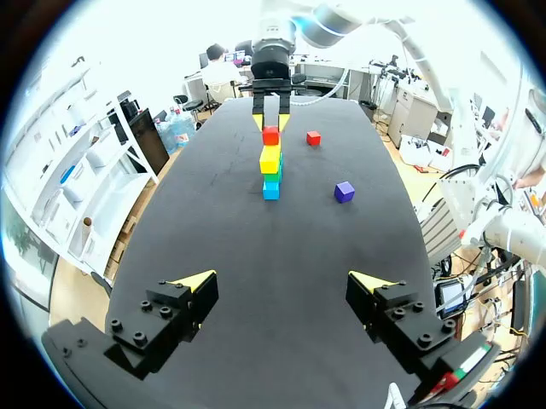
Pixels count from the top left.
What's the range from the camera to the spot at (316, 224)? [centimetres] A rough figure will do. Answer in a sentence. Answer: The estimated depth of the spot at (316, 224) from the camera is 34 centimetres.
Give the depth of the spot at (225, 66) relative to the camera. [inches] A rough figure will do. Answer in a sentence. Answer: From where the picture was taken, the spot at (225, 66) is about 60 inches away.
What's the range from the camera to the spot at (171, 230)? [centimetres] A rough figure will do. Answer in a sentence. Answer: The camera sees the spot at (171, 230) at a depth of 34 centimetres.
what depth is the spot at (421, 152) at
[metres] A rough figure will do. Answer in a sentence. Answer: In camera coordinates, the spot at (421, 152) has a depth of 1.48 metres.
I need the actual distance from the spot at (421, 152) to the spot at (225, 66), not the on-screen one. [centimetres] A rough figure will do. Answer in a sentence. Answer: The vector from the spot at (421, 152) to the spot at (225, 66) has a length of 242 centimetres.
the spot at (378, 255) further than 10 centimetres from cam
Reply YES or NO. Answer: YES
